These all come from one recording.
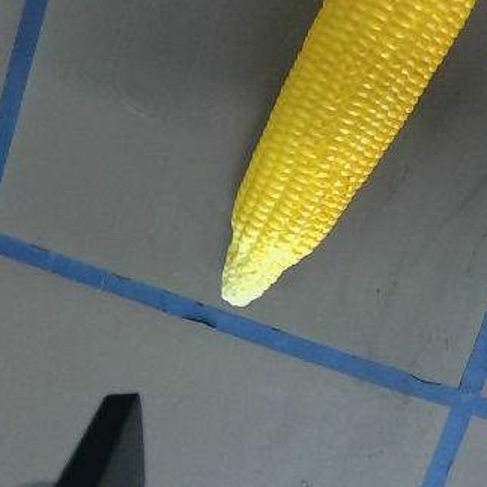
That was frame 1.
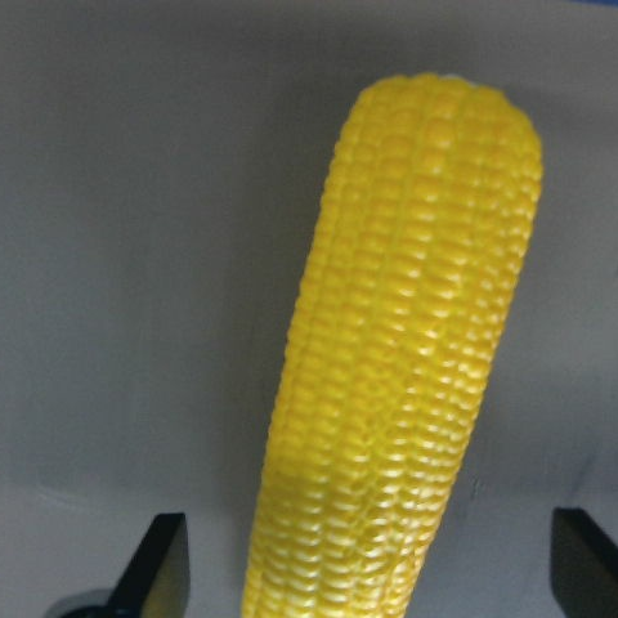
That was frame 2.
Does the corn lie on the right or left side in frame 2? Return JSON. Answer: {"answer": "right"}
